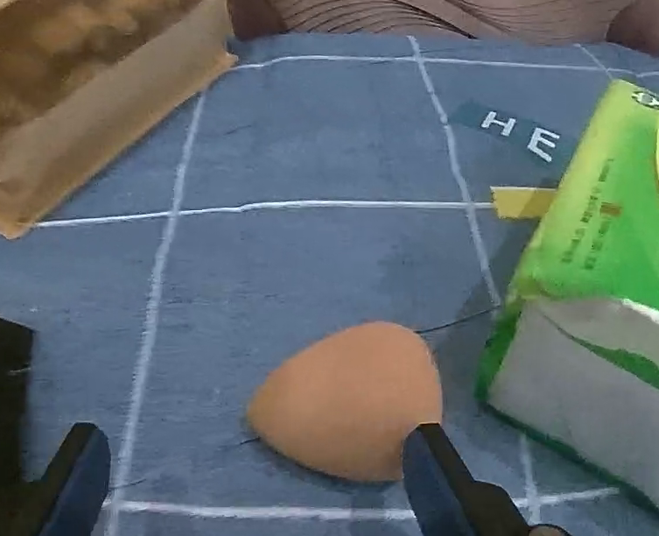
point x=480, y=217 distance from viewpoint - 212 mm.
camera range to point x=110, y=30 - 210 mm.
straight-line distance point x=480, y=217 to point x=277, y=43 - 177 mm.
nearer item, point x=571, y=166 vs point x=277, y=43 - Point x=571, y=166.
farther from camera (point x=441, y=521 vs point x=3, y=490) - Point x=3, y=490.
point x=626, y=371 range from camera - 110 mm.
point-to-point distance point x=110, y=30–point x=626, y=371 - 232 mm.
